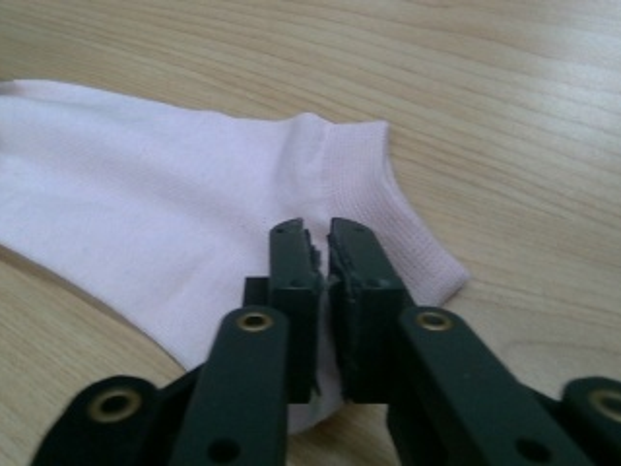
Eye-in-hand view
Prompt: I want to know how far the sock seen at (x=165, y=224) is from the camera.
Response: 12.4 centimetres

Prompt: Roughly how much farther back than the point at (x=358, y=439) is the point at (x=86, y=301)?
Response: 2.1 centimetres

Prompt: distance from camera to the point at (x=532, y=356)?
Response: 10.1 centimetres

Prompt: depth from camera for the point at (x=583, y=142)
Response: 13.4 centimetres

